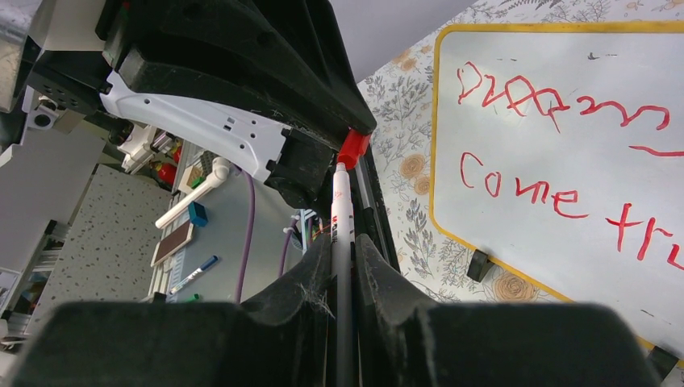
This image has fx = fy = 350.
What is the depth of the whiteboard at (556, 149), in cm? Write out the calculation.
True size ~ 21.0 cm
Edges: (556, 25), (556, 293)
Size in pixels = 293 - 25 = 268 px
Depth = focal length * true size / size in pixels = 350 * 21.0 / 268 = 27.4 cm
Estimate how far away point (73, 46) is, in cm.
14.4
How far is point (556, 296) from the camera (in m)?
0.297
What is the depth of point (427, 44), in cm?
60.5
